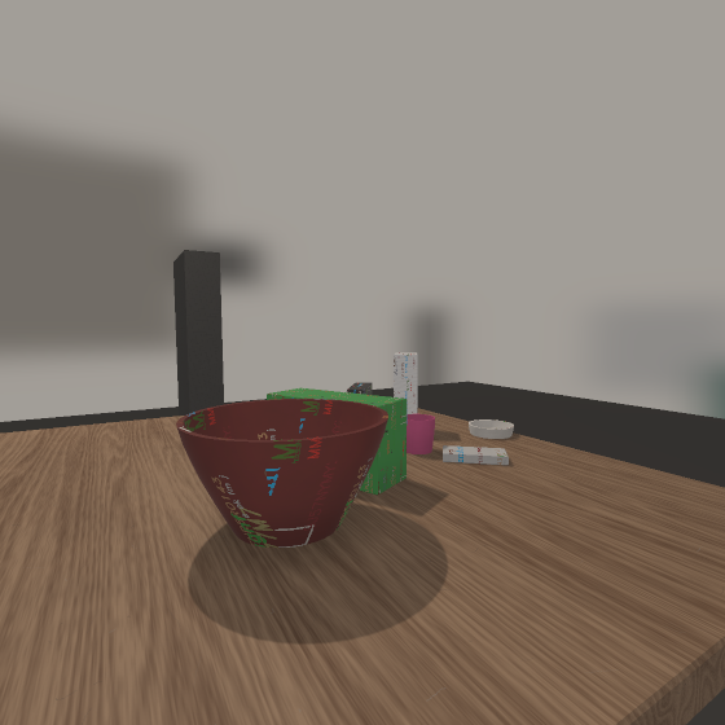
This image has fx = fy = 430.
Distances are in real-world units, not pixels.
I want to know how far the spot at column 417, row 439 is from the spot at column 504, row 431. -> 16.4 cm.
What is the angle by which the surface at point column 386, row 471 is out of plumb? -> 0 degrees.
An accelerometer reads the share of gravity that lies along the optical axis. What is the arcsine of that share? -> 5 degrees.
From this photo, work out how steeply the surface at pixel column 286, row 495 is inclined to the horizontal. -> 66 degrees.
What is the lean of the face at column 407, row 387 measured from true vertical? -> 0 degrees.
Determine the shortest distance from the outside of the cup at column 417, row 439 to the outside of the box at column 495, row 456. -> 1.5 cm.
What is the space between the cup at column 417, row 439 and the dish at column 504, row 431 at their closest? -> 10.1 cm.
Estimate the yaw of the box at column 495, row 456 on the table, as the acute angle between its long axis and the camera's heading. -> 79 degrees.
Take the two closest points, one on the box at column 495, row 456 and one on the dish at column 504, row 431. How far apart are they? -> 9.0 cm.
